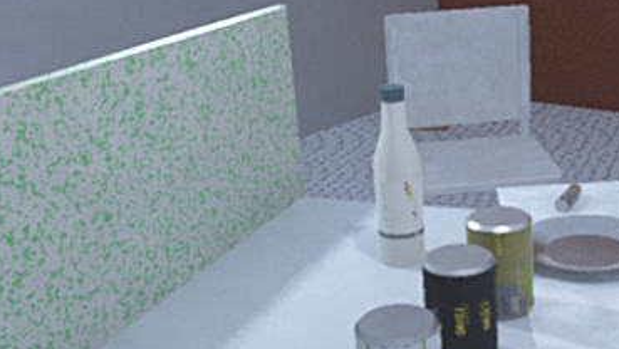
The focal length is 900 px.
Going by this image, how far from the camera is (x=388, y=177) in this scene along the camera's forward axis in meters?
1.111

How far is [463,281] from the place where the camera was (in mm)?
858

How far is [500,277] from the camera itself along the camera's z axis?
0.962m

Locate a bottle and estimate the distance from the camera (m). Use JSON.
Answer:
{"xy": [398, 185], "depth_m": 1.111}

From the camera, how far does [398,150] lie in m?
1.104

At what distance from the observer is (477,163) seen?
8.002 feet

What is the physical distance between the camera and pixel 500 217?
975mm

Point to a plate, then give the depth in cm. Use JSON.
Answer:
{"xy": [594, 244], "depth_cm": 113.9}

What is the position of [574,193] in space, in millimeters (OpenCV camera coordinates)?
(391, 29, 1288)

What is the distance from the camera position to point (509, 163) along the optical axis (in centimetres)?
241.2

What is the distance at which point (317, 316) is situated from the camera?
3.422 ft

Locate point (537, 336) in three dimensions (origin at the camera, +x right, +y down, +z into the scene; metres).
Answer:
(0.243, 0.173, 0.936)
